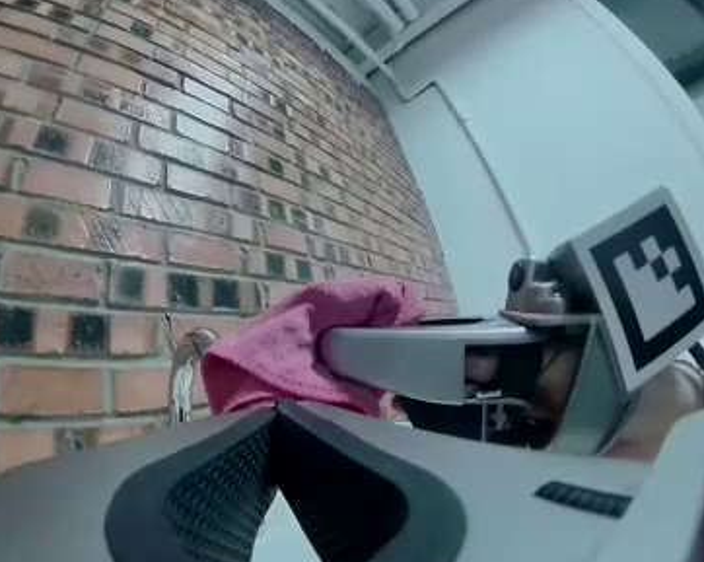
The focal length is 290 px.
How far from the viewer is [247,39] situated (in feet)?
2.246

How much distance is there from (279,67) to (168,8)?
0.388m

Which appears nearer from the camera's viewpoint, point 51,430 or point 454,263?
point 51,430

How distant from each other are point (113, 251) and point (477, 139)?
165.9 centimetres

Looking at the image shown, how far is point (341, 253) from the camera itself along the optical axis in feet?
2.289

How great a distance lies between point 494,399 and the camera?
4.98 inches

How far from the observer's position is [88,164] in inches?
10.13

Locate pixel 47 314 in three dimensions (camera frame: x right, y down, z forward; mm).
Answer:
(-298, 40, 193)

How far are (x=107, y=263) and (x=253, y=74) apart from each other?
66.0cm

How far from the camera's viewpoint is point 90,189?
0.838ft

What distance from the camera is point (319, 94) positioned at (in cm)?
95.6

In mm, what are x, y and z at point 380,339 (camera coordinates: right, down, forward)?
(14, 27, 141)

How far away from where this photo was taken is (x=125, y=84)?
322 millimetres

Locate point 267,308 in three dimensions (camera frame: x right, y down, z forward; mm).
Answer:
(-134, 45, 456)

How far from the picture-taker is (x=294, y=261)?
1.794 ft

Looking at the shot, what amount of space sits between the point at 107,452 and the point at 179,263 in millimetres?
340

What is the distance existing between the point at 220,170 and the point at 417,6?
1.962 m

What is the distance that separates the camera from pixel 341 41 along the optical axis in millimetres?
1622

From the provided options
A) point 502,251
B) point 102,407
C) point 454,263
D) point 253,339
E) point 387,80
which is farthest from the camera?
point 387,80

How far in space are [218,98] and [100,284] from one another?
0.471 m

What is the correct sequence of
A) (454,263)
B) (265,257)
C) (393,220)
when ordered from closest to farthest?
(265,257), (393,220), (454,263)

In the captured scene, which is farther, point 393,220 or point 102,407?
point 393,220
